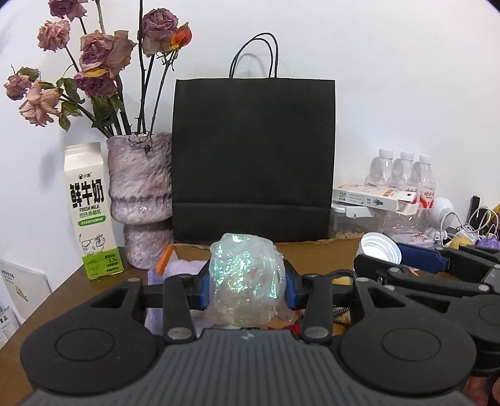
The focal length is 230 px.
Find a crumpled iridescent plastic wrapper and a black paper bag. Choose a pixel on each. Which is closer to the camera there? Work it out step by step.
Crumpled iridescent plastic wrapper: pixel (246, 280), depth ≈ 11.7 cm
Black paper bag: pixel (253, 159), depth ≈ 34.2 cm
Comparison: 11.7 < 34.2
Answer: crumpled iridescent plastic wrapper
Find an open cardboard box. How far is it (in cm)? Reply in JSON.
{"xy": [315, 249], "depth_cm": 36.0}
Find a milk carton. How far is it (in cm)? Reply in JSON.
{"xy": [91, 213], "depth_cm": 31.8}
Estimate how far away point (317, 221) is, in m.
0.358
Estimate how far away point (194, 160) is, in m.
0.343
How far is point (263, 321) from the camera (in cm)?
11.4
